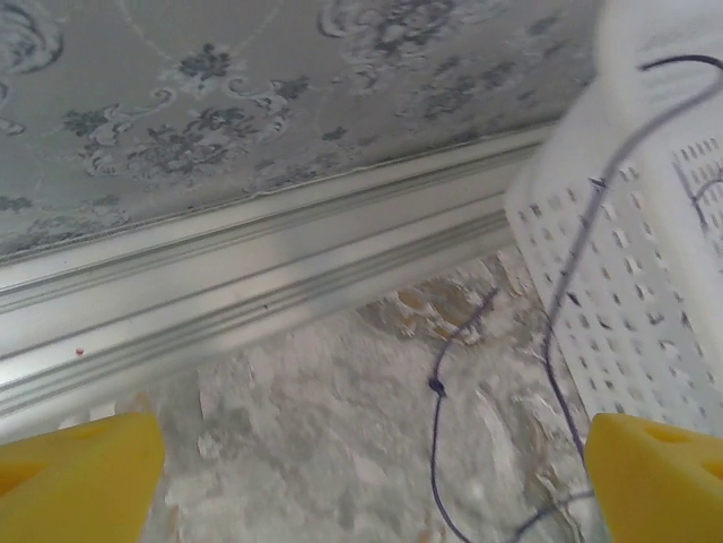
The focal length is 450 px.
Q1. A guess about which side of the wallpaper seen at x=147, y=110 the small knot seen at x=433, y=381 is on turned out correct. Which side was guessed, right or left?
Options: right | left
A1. right

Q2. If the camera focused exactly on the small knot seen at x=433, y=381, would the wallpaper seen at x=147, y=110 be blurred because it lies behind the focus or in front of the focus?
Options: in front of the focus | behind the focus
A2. in front of the focus

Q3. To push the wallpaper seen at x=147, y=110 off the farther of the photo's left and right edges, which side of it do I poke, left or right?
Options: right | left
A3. left

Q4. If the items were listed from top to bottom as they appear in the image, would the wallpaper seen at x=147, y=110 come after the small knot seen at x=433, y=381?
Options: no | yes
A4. no

